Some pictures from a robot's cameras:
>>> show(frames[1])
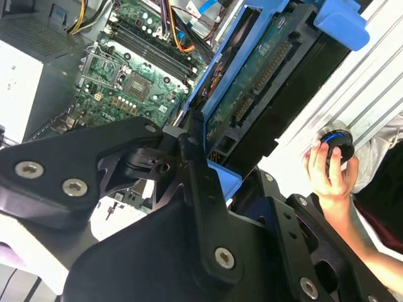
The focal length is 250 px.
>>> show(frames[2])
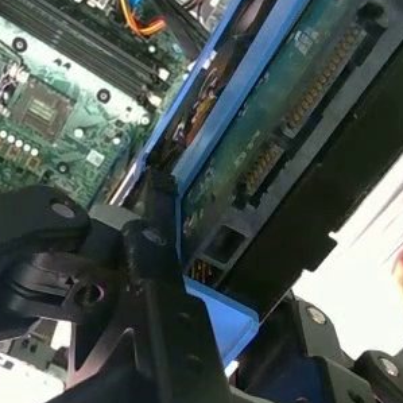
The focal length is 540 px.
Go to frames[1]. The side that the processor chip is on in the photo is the left.
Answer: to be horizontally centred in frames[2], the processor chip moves right.
